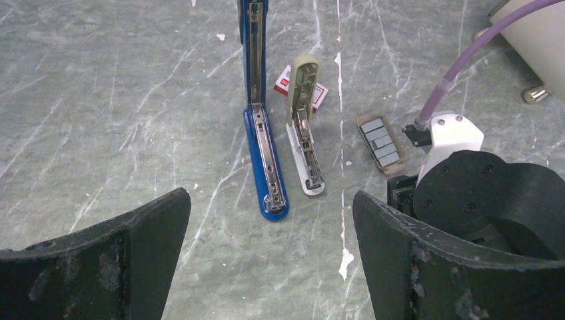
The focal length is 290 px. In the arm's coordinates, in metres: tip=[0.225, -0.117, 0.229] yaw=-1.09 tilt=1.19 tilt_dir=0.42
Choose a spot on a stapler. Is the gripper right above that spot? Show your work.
Stapler: pixel (263, 153)
Where the gripper would land: (246, 226)
Error right in the image ≈ 0.016 m
Error up in the image ≈ 0.087 m
Image right, in the arm's axes = (cos(yaw), sin(yaw)) = (cos(-1.09), sin(-1.09)) = (0.462, -0.887)
Image up, in the arm's axes = (-sin(yaw), cos(yaw)) = (0.887, 0.462)
Move = error right · image right + error up · image up = 0.016 · (0.462, -0.887) + 0.087 · (0.887, 0.462) = (0.085, 0.026) m
Target = tip + move = (0.225, -0.117) + (0.085, 0.026) = (0.310, -0.091) m
Distance to move = √(0.085² + 0.026²) = 0.089 m
Lined up (within 0.02 m)? 0.089 ≥ 0.02, so no
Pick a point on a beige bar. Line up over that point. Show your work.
Beige bar: pixel (304, 133)
Where the gripper would land: (246, 226)
Error right in the image ≈ 0.065 m
Error up in the image ≈ 0.112 m
Image right, in the arm's axes = (cos(yaw), sin(yaw)) = (cos(-1.09), sin(-1.09)) = (0.462, -0.887)
Image up, in the arm's axes = (-sin(yaw), cos(yaw)) = (0.887, 0.462)
Move = error right · image right + error up · image up = 0.065 · (0.462, -0.887) + 0.112 · (0.887, 0.462) = (0.129, -0.006) m
Target = tip + move = (0.225, -0.117) + (0.129, -0.006) = (0.354, -0.123) m
Distance to move = √(0.129² + (-0.006)²) = 0.129 m
Lined up before moving (within 0.02 m)? 0.129 ≥ 0.02, so no
